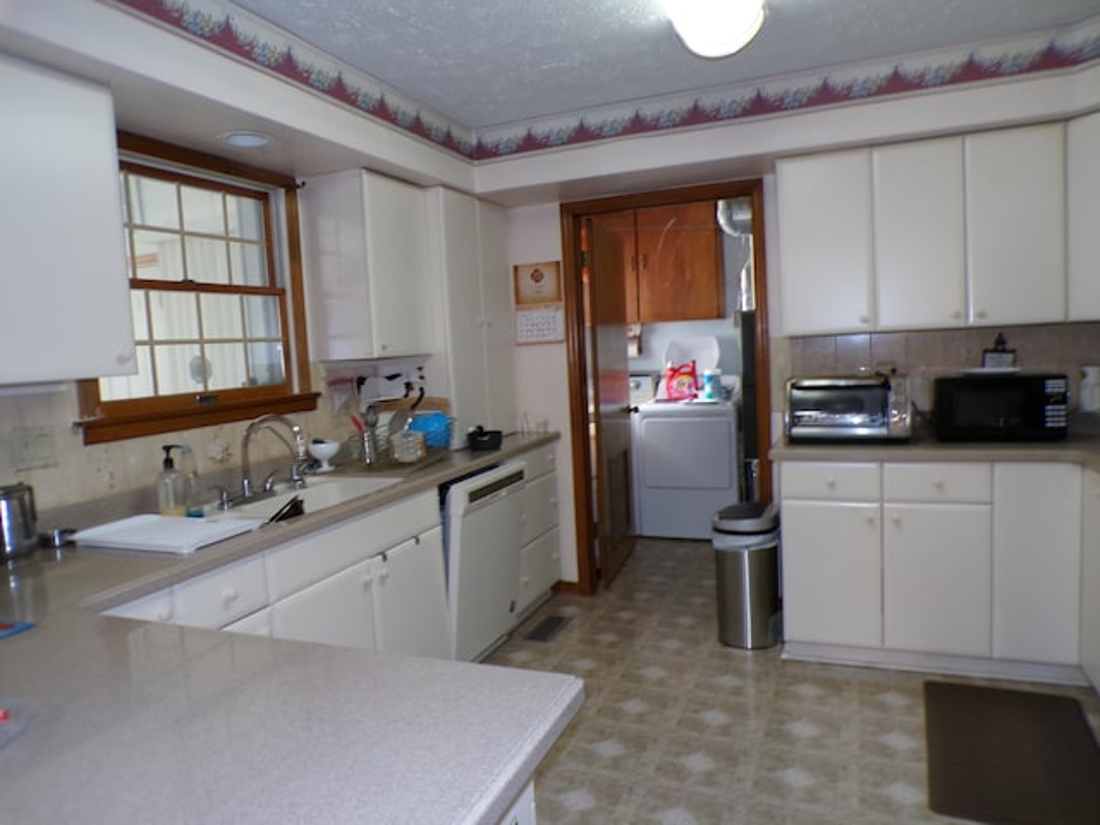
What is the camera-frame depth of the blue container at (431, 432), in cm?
318.9
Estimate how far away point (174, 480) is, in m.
2.25
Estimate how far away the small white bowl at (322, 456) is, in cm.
285.3
